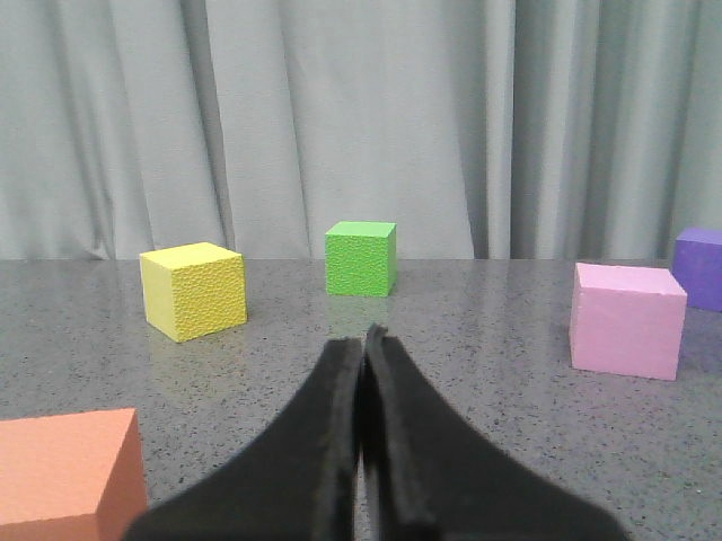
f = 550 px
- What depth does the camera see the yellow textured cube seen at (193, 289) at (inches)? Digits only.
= 16.8
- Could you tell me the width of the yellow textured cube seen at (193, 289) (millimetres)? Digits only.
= 85
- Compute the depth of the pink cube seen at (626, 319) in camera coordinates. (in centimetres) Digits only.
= 36.2
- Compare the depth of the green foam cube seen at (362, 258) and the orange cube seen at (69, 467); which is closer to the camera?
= orange cube
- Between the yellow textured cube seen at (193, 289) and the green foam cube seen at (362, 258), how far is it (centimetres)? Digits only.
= 16.1
